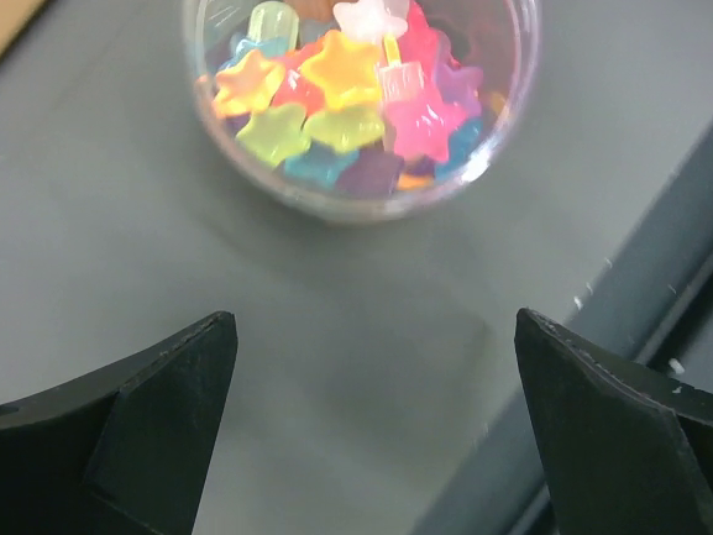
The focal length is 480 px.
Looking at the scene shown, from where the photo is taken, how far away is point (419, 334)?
166mm

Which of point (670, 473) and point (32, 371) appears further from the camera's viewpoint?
point (32, 371)

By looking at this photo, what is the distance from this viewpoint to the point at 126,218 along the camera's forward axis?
0.537 ft

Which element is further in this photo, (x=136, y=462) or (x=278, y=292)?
(x=278, y=292)

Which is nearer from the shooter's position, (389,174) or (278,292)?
(389,174)

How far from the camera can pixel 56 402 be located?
0.080 m

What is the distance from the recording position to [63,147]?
6.43 inches

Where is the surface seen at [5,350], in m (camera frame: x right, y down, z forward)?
(-0.116, 0.027, 0.162)

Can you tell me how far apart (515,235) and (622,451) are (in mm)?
96

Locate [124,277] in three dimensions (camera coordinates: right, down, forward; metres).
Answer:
(-0.078, 0.003, 0.163)

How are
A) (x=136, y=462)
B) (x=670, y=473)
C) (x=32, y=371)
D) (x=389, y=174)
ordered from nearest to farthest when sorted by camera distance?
(x=670, y=473) < (x=136, y=462) < (x=389, y=174) < (x=32, y=371)

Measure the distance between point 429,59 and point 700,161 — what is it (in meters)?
0.117

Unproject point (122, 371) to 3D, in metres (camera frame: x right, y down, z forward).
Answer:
(-0.047, 0.021, 0.098)

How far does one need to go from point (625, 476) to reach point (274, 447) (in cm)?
11.3

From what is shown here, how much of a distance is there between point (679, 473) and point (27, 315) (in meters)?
0.183

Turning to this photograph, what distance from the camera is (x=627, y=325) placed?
0.175 metres

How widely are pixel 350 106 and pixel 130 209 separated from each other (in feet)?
0.278

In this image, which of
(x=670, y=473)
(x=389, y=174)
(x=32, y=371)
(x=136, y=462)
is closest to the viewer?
(x=670, y=473)

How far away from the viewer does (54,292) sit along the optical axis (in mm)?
163

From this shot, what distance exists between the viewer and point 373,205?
0.136 meters

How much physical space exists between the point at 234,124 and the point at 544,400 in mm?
111

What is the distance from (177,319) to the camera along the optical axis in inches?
6.45

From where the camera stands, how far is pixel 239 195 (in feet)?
0.542
